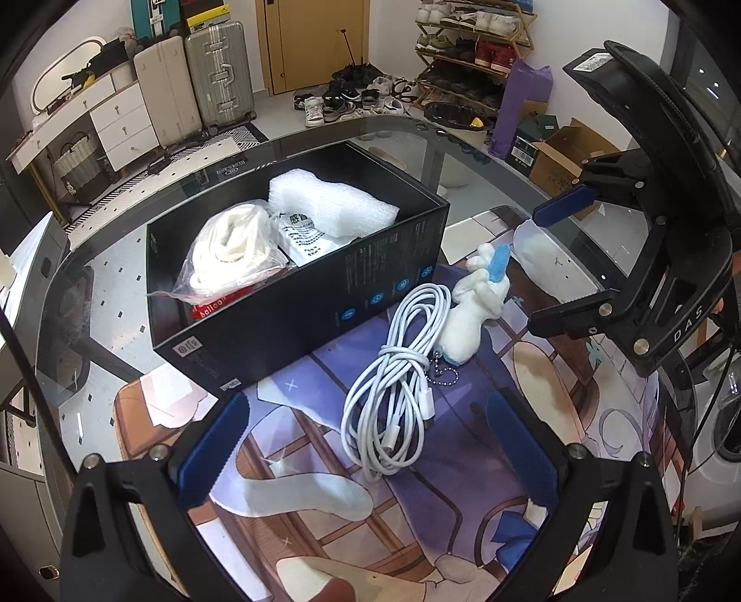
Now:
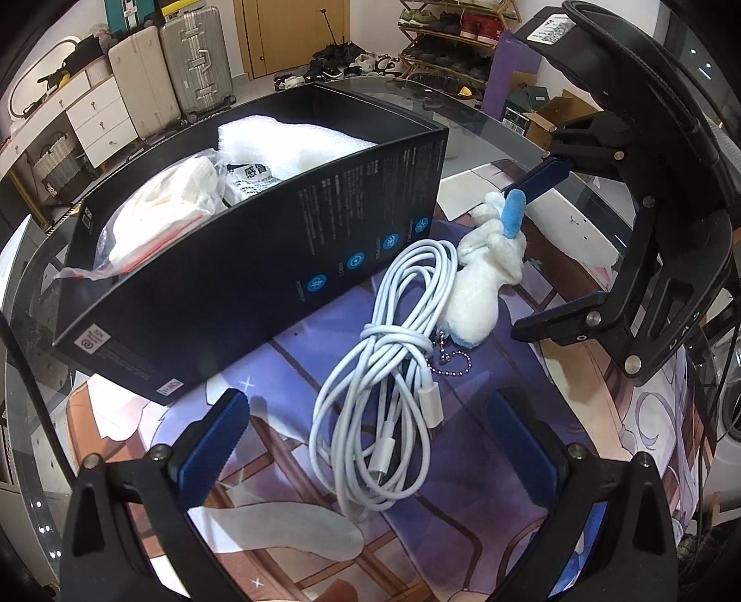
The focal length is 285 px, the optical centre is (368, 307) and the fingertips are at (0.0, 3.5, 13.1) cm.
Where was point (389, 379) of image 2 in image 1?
[397, 384]
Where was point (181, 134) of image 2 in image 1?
[231, 176]
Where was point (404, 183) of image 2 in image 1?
[415, 245]
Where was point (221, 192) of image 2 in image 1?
[276, 240]
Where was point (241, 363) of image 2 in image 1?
[286, 370]
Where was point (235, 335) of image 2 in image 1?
[283, 349]
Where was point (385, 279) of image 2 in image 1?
[397, 312]
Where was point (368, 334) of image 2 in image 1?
[384, 352]
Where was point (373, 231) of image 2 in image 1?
[391, 277]
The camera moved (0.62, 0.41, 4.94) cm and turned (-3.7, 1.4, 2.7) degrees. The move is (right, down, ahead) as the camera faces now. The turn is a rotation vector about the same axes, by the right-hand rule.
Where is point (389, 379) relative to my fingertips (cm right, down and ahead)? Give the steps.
Same point in image 1: (397, 384)
Lens distortion: too large to triangulate
Depth by eye ≈ 11.5 cm
Right of the camera = (x − centre x) × depth ÷ focal length = (389 − 368) × 11.5 ÷ 285 = 0.8 cm
Down from the camera = (y − centre y) × depth ÷ focal length = (379 − 307) × 11.5 ÷ 285 = 2.9 cm
Offset = (right, down, depth) − fingertips = (0.8, 2.9, 11.5) − (0.0, 3.5, 13.1) = (0.8, -0.6, -1.6) cm
Between the fingers? yes
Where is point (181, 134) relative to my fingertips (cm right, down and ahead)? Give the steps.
Same point in image 1: (231, 176)
Lens distortion: too large to triangulate
Depth by eye ≈ 11.8 cm
Right of the camera ≈ -11.1 cm
Down from the camera ≈ -10.3 cm
Offset = (right, down, depth) − fingertips = (-11.1, -10.3, 11.8) − (0.0, 3.5, 13.1) = (-11.1, -13.8, -1.3) cm
Between the fingers? no
